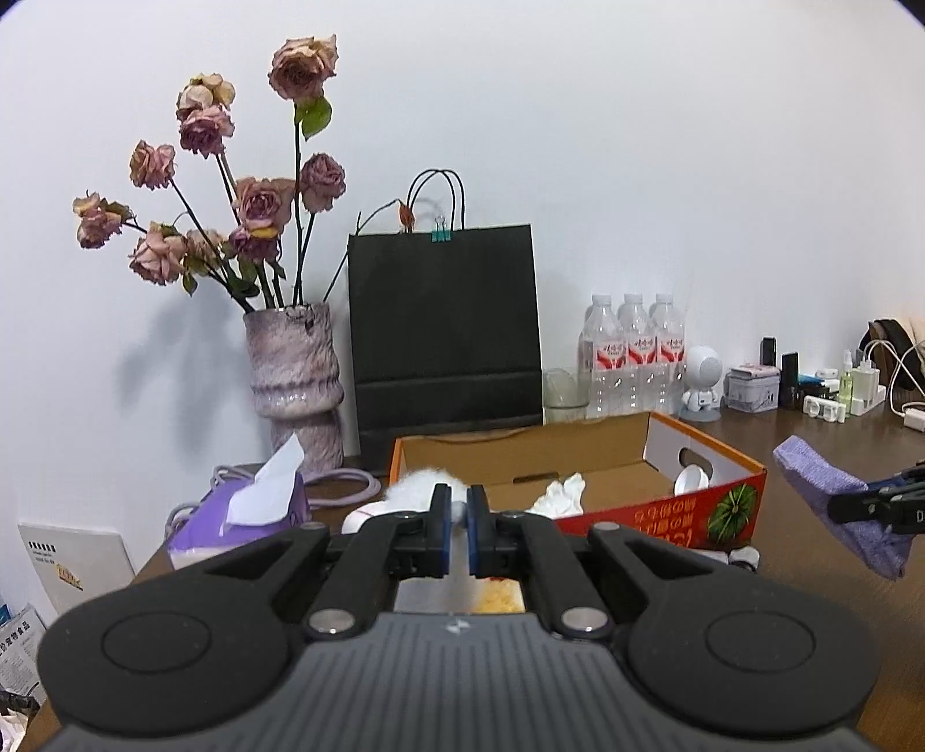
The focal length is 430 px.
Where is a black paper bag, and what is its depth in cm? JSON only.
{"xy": [444, 327], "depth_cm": 56.8}
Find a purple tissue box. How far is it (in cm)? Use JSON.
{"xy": [203, 536], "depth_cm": 28.6}
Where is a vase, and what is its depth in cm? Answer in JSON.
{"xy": [296, 387], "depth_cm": 53.9}
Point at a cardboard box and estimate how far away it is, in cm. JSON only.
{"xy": [631, 460], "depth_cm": 53.4}
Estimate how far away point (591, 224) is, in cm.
67.3
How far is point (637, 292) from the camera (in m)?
0.705
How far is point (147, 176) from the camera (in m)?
0.379
